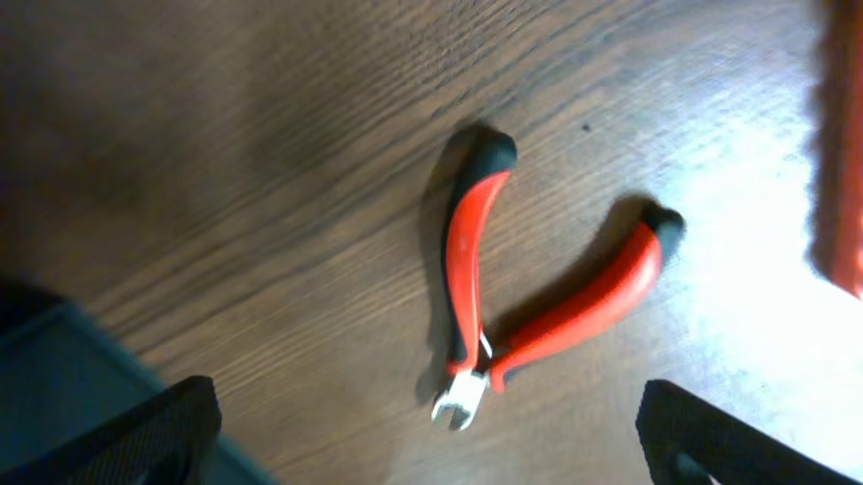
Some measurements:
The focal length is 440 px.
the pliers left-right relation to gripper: right
